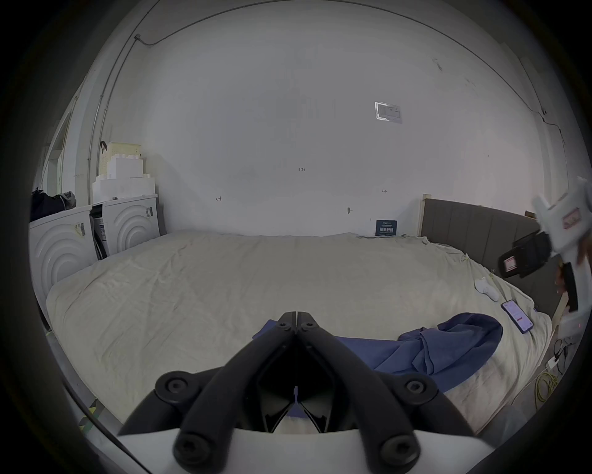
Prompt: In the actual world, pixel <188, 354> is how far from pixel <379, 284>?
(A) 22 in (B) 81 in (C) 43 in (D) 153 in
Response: A

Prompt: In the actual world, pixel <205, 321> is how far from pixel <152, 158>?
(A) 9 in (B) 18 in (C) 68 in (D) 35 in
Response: C

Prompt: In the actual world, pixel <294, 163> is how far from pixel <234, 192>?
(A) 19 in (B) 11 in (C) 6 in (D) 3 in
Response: A

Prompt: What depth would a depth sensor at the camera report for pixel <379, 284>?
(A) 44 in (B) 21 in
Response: B

